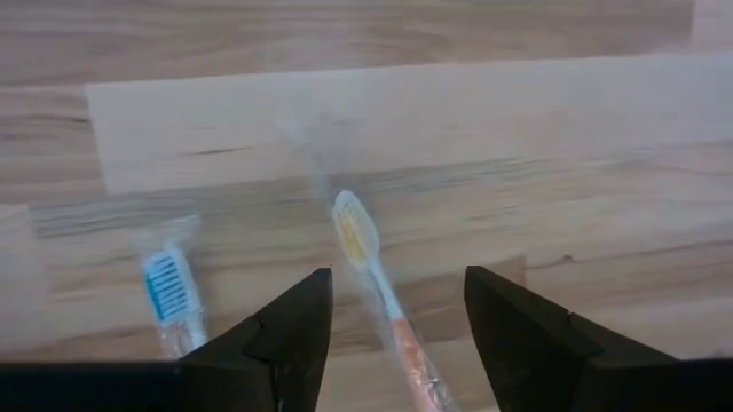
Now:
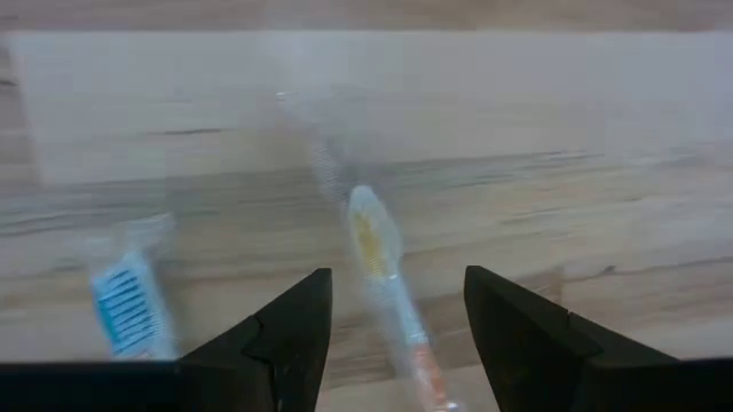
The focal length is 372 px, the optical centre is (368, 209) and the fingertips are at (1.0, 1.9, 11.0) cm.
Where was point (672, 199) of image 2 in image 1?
[622, 196]
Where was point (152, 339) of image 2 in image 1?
[186, 310]
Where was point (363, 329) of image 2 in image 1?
[354, 307]
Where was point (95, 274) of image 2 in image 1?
[144, 260]
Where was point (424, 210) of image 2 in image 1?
[399, 209]
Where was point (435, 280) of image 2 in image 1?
[413, 268]
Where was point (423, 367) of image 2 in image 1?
[405, 344]
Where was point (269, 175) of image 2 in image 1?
[273, 183]
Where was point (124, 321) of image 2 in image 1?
[165, 295]
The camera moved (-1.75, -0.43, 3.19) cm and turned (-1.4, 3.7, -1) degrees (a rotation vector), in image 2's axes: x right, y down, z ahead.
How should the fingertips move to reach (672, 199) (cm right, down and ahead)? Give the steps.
In image 1: (622, 196)
Lens distortion: small
With the camera's turn undone = (622, 196) rotated by (1.4, -3.7, 1) degrees = (589, 192)
Disparity in x = 589 - 672 = -83 px
Pixels from centre = 589 - 368 = 221 px
Depth = (focal length * move right - pixels from centre * move ahead) / disparity = (372 * (-1.75) - 221 * 3.19) / (-83) = (-651 - 704.99) / (-83) = -1355.99 / (-83) = 16.3 cm
Right of the camera ≈ 13.5 cm
Down from the camera ≈ -0.4 cm
From the fingertips = (right, down, depth) - fingertips = (13.5, -0.4, 16.3) - (1.0, 1.9, 11.0) = (12.5, -2.3, 5.3) cm
Between the fingers? no
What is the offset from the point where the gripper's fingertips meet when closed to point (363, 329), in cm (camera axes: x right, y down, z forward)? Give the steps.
In image 1: (354, 307)
Lens distortion: small
With the camera's turn undone = (354, 307) rotated by (1.4, -3.7, 1) degrees = (328, 297)
Disparity in x = 328 - 363 = -35 px
Pixels from centre = 328 - 368 = -40 px
Depth = (focal length * move right - pixels from centre * move ahead) / disparity = (372 * (-1.75) - (-40) * 3.19) / (-35) = (-651 - (-127.6)) / (-35) = -523.4 / (-35) = 15.0 cm
Right of the camera = (x - centre x) * depth / focal length = (363 - 368) * 15.0 / 372 = -0.2 cm
Down from the camera = (y - centre y) * depth / focal length = (329 - 209) * 15.0 / 372 = 4.8 cm
From the fingertips = (right, down, depth) - fingertips = (-0.2, 4.8, 15.0) - (1.0, 1.9, 11.0) = (-1.2, 2.9, 4.0) cm
Between the fingers? no
